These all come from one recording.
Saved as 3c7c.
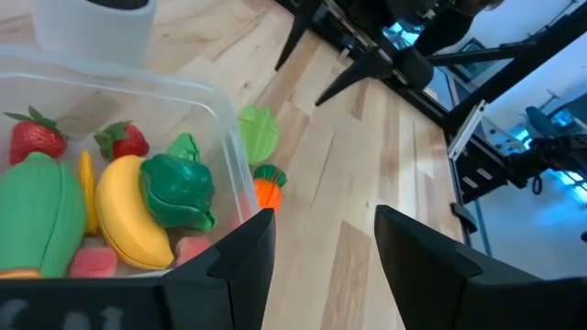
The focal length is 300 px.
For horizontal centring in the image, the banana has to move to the right.
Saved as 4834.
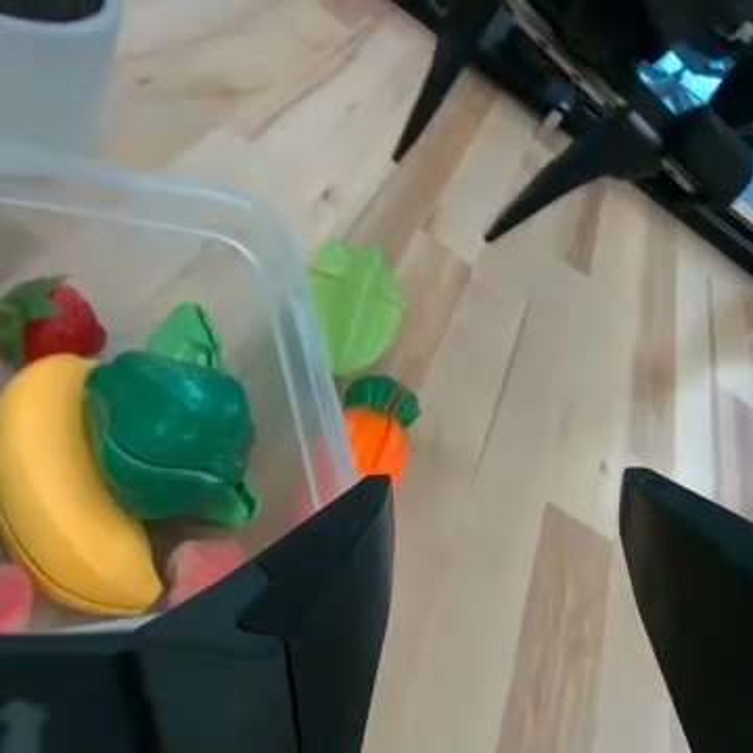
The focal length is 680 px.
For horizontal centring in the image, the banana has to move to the right.
